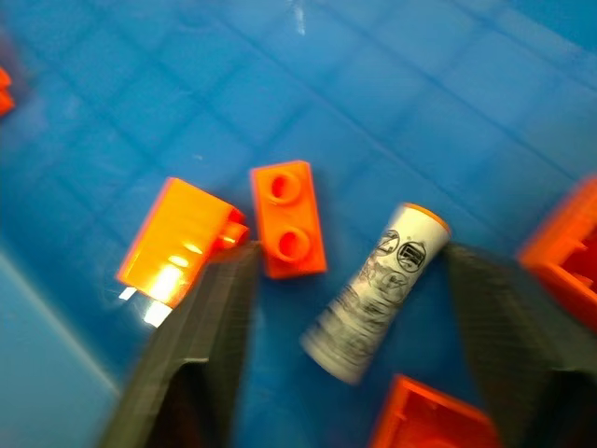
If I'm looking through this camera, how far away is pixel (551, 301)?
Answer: 69 millimeters
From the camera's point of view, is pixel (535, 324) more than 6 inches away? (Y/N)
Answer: N
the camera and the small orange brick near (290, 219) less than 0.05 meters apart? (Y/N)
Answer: N
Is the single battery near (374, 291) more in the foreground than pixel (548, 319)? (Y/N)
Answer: N
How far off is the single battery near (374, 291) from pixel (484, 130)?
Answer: 67 millimeters
